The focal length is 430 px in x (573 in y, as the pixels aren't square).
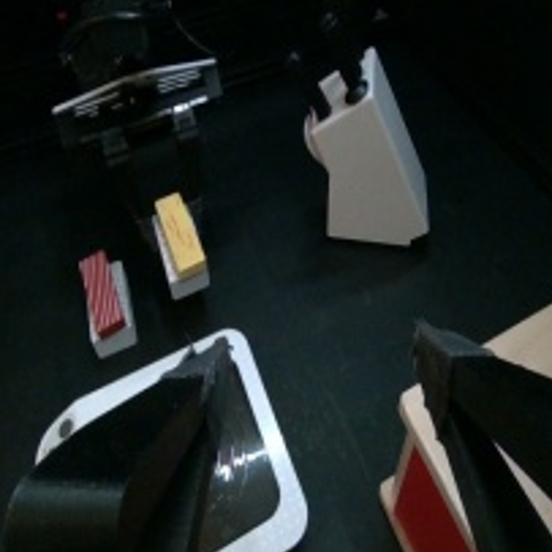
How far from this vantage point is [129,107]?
16.09 inches

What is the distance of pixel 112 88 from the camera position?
400 millimetres

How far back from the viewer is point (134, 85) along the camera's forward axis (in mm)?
403

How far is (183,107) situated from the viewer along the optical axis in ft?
1.358
